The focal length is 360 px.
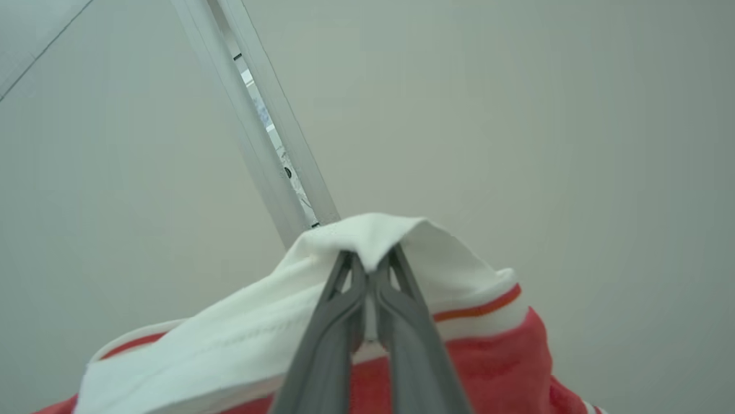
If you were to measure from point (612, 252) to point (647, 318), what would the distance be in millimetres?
76

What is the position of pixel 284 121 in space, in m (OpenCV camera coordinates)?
(-0.100, -0.103, 0.427)

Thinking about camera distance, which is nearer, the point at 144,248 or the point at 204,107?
the point at 204,107

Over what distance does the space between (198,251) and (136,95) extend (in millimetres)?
229

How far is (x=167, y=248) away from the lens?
1.616 feet

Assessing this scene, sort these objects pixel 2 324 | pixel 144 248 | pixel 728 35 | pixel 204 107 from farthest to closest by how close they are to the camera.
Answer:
pixel 2 324, pixel 144 248, pixel 204 107, pixel 728 35

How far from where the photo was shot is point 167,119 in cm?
46.7

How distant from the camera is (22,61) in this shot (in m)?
0.509

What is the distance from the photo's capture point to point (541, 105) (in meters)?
0.361

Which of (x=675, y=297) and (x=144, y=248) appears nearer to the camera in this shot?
(x=675, y=297)

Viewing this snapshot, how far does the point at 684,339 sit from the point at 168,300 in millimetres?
627

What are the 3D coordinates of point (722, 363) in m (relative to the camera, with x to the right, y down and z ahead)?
(0.353, 0.155, 0.340)

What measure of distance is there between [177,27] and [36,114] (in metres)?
0.296

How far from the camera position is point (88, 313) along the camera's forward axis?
54.9cm

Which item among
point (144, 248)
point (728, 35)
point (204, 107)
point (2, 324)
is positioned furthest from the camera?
point (2, 324)

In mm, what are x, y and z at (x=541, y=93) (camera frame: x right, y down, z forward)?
(173, -113, 359)

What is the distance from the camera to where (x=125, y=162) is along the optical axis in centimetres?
49.1

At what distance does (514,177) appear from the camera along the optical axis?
14.76 inches

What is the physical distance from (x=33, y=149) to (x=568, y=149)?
748mm

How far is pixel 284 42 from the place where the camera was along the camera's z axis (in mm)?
419

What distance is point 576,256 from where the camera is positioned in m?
0.367

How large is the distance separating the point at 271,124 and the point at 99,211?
0.319 metres

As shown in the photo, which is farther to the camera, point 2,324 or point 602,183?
point 2,324
